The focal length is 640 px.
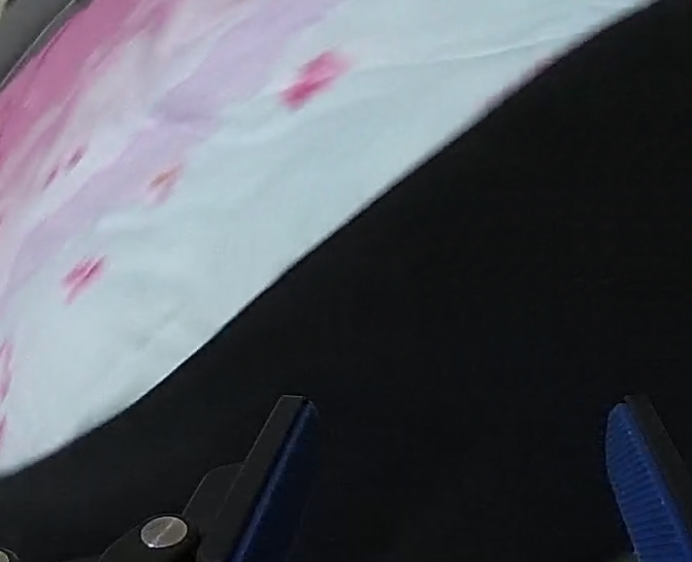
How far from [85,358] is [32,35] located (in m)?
1.80

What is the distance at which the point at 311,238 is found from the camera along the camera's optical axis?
0.34 meters

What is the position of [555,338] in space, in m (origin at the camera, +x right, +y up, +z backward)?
(0.071, -0.020, -0.208)

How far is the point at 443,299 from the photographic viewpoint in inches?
9.81

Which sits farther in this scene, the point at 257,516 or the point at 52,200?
the point at 52,200

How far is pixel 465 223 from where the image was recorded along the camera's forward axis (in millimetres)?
262

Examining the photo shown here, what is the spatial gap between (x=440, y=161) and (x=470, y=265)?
0.211 ft

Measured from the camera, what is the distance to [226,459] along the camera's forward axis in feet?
0.92

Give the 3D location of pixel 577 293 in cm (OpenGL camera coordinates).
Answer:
(8.0, -0.5, -21.2)

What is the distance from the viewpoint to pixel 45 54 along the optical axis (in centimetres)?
154.0

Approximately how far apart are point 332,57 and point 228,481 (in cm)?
41.3

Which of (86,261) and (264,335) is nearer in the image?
(264,335)

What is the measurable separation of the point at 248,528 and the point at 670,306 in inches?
6.29

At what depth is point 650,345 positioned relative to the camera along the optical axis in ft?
0.60

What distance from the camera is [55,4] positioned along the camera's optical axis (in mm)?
1786

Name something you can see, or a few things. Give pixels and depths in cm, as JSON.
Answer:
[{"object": "pants", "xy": [557, 251], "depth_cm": 22.5}]

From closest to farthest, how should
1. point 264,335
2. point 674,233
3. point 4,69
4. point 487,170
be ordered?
point 674,233
point 487,170
point 264,335
point 4,69

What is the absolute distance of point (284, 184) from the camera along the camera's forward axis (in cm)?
39.5
